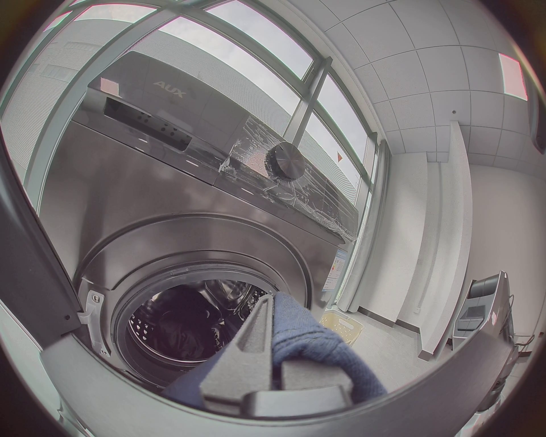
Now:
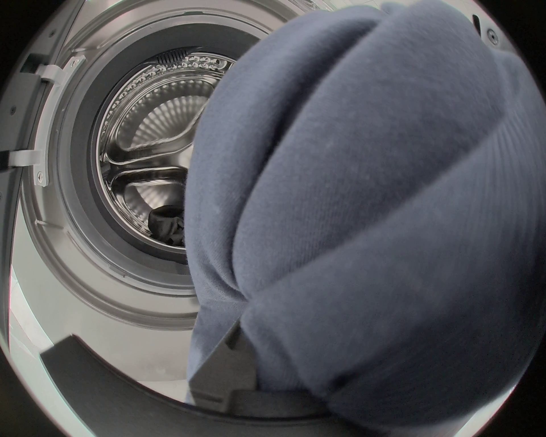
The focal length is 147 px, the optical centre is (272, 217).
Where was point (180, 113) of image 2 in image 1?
hidden
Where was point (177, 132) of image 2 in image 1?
hidden
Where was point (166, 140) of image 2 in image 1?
hidden
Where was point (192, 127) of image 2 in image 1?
hidden
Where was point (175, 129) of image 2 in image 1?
hidden
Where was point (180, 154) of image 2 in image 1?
hidden
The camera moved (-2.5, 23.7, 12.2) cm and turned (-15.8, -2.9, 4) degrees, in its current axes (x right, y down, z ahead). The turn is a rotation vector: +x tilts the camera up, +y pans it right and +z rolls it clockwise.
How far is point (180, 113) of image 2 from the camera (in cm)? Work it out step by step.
Match in image 1: hidden, so can't triangulate
Depth by eye: about 29.4 cm
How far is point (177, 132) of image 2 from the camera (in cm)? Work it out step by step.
Match in image 1: hidden, so can't triangulate
Depth by eye: about 30.3 cm
